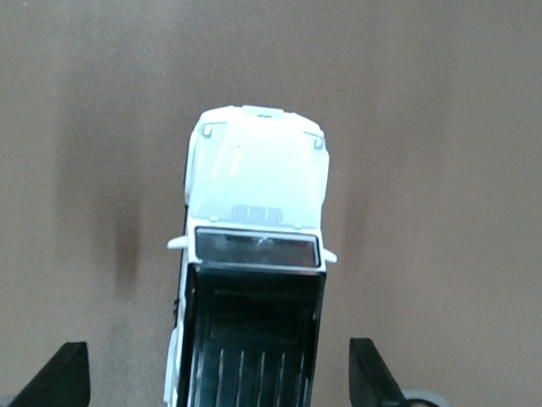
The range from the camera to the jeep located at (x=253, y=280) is 13.2 cm.
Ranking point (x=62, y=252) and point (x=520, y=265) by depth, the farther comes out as point (x=520, y=265).
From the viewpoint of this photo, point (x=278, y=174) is 14.8 cm away.
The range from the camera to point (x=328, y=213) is 18.9 cm.
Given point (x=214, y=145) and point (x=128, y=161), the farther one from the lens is point (x=128, y=161).
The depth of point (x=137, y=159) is 17.3 cm.
